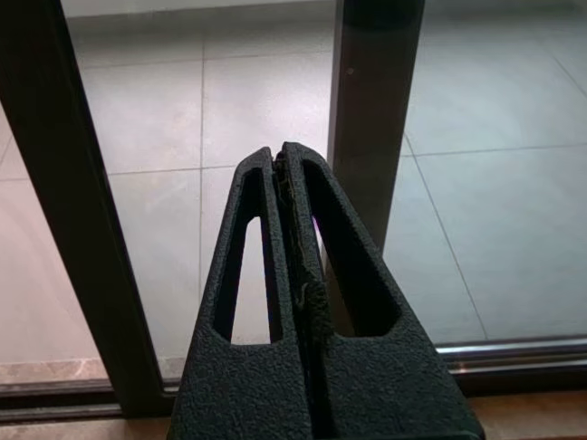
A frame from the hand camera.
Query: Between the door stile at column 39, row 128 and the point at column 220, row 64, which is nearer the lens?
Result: the door stile at column 39, row 128
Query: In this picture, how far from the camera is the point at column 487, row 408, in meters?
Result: 1.182 meters
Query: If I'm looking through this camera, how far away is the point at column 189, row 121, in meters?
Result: 1.924 meters
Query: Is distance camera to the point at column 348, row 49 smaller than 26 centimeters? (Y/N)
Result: N
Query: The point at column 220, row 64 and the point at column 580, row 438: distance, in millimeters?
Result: 1600 millimeters
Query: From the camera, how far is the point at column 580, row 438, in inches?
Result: 45.2 inches
